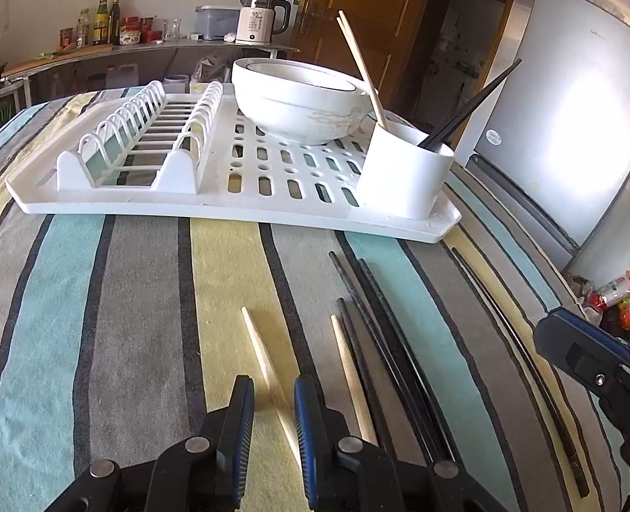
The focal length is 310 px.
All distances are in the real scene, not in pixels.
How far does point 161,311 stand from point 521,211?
41.14 inches

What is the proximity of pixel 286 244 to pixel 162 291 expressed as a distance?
83 mm

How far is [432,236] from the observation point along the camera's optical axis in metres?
0.226

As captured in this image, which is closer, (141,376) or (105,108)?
(141,376)

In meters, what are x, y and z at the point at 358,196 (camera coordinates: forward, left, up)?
(0.258, -0.037, 0.050)

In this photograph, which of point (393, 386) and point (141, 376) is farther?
point (393, 386)

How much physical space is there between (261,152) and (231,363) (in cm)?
21.6

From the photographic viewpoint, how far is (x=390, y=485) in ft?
0.190

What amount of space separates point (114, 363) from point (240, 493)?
0.283 feet

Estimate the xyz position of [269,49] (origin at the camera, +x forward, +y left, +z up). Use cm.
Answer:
(113.3, 16.2, 90.3)

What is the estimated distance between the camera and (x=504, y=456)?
127 mm

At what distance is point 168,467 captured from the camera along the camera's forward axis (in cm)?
5.8

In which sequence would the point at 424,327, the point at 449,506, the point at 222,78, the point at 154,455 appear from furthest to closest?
the point at 222,78, the point at 424,327, the point at 154,455, the point at 449,506

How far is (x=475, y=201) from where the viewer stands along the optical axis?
373mm

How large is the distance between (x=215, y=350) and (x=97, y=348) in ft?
0.187

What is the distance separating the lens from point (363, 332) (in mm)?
164

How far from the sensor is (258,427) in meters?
0.112

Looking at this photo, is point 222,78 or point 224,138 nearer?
point 224,138

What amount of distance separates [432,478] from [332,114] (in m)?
0.282

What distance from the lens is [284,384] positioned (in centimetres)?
13.0

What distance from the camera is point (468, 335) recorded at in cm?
18.7

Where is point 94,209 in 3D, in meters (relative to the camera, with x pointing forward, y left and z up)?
(0.163, 0.137, 0.035)

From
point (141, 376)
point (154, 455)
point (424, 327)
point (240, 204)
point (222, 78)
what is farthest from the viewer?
point (222, 78)
